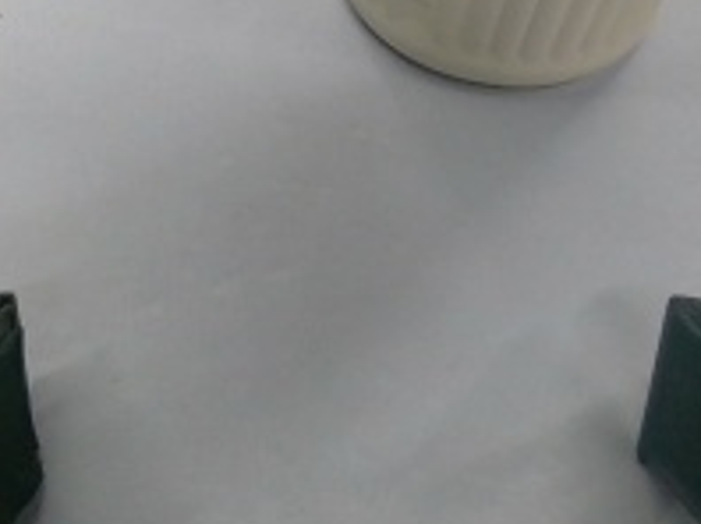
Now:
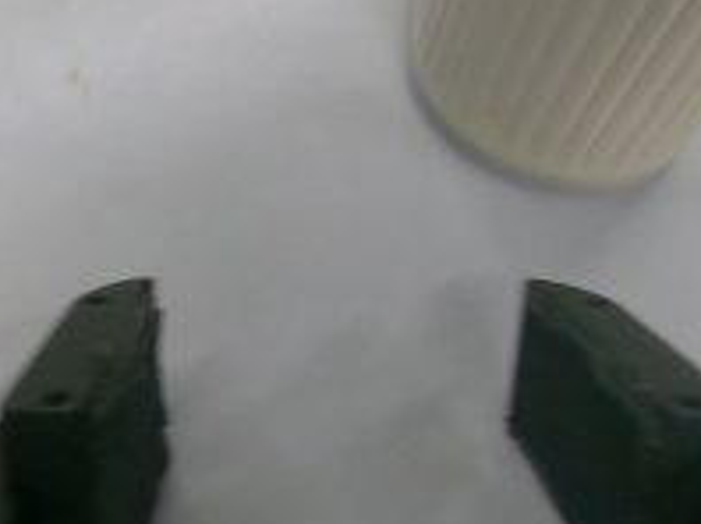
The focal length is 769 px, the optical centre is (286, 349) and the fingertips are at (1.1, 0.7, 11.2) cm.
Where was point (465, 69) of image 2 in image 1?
out of view
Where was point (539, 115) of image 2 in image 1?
[495, 11]
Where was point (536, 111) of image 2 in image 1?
[491, 8]
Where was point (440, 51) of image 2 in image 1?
out of view
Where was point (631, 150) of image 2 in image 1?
[594, 41]
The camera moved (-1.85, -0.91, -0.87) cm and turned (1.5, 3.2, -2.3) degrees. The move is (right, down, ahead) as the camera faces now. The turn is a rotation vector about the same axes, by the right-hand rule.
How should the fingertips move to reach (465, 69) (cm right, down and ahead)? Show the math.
Same point in image 1: out of view, so can't triangulate
Estimated depth ≈ 13.0 cm
Right of the camera = (x - centre x) · depth / focal length = (465 - 286) · 13.0 / 769 = 3.0 cm
Down from the camera = (y - centre y) · depth / focal length = (69 - 349) · 13.0 / 769 = -4.7 cm
From the fingertips = (right, down, depth) - fingertips = (3.0, -4.7, 13.0) - (1.1, 0.7, 11.2) = (1.9, -5.4, 1.8) cm
Between the fingers? no
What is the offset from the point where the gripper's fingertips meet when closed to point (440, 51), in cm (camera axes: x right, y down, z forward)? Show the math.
Same point in image 1: out of view, so can't triangulate
Estimated depth ≈ 13.3 cm
Right of the camera = (x - centre x) · depth / focal length = (440 - 286) · 13.3 / 769 = 2.7 cm
Down from the camera = (y - centre y) · depth / focal length = (51 - 349) · 13.3 / 769 = -5.2 cm
From the fingertips = (right, down, depth) - fingertips = (2.7, -5.2, 13.3) - (1.1, 0.7, 11.2) = (1.6, -5.9, 2.1) cm
Between the fingers? no
